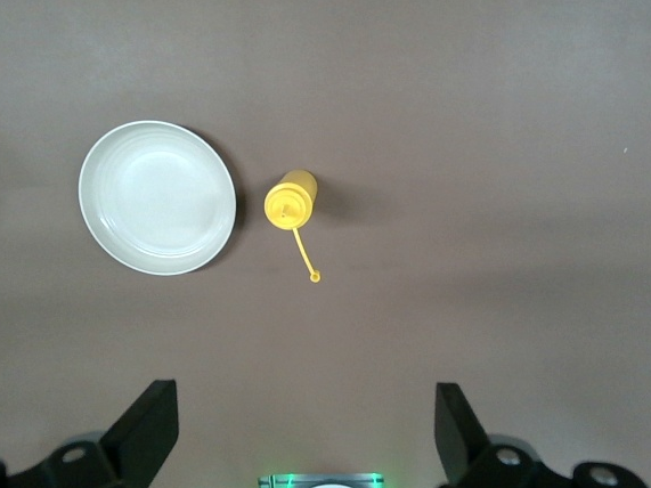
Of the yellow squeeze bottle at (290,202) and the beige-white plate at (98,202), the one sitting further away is the beige-white plate.
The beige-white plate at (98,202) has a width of 20.0 centimetres.
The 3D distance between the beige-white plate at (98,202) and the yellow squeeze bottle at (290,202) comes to 30.0 centimetres.
